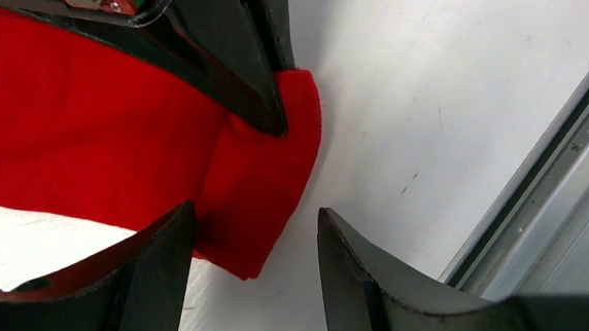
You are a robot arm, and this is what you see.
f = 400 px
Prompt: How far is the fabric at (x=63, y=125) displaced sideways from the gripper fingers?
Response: Left: 8.4 centimeters.

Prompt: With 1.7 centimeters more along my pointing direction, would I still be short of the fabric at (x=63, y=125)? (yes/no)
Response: Yes.

